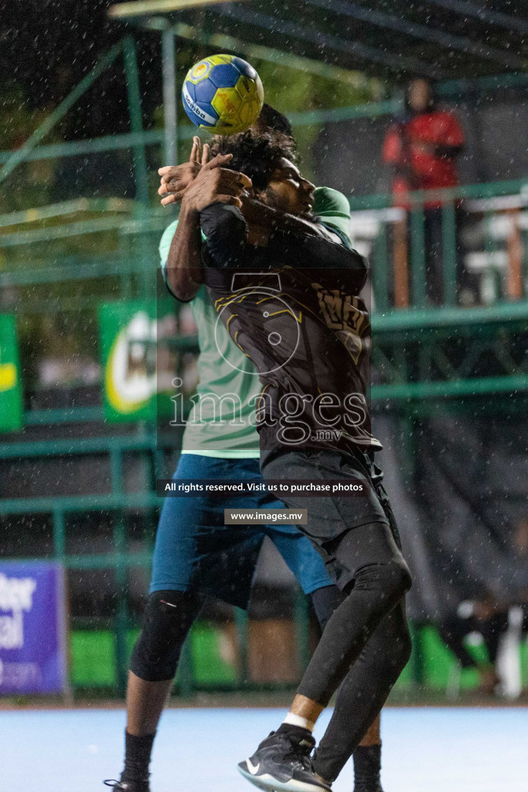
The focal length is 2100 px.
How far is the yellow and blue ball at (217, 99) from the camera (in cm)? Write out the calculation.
Edge pixels: (181, 94), (264, 94)
Physical span ≈ 21.5 cm
Span in the image = 264 - 181 = 83 px
Depth = focal length * physical span / span in the image = 2100 * 21.5 / 83 = 544.0 cm
